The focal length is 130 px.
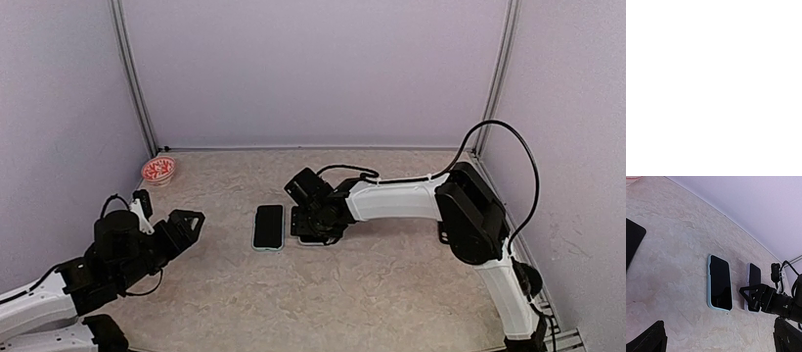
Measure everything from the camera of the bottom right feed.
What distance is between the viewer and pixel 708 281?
313 mm

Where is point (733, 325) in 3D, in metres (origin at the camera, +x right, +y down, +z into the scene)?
(0.050, 0.159, 0.308)

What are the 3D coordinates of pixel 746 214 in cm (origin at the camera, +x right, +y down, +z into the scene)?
(15.9, -24.5, 58.8)

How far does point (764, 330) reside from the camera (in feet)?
1.26

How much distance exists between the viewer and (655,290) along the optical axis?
0.22 meters

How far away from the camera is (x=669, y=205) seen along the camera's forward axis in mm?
348

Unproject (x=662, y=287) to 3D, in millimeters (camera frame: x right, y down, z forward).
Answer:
(-100, 44, 235)

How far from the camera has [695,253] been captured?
335 mm

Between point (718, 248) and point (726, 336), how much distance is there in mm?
261

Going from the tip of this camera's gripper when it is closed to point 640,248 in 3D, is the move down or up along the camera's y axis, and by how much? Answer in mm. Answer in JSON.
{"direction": "up", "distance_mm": 82}

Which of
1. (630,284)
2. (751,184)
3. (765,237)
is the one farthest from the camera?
(765,237)

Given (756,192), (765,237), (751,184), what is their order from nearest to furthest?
(751,184) → (756,192) → (765,237)

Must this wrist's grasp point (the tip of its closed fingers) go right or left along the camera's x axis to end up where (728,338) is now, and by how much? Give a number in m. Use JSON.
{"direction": "right", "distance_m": 0.031}

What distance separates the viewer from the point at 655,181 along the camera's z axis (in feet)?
1.16

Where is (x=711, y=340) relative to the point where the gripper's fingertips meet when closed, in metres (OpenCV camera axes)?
(-0.010, 0.114, 0.154)

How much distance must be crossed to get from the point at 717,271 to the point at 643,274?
189mm

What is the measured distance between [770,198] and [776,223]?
0.17 meters

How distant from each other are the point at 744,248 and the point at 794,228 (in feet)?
1.24

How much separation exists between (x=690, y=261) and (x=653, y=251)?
0.313 feet

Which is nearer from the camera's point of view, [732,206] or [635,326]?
[635,326]

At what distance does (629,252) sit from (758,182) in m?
0.53

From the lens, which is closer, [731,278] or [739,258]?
[731,278]

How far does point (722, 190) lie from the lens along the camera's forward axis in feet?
1.61

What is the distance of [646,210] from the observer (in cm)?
28.3

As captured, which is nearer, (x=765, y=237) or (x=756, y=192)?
(x=756, y=192)

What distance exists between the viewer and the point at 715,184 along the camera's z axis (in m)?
0.47

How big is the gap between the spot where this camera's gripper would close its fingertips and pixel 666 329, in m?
0.15
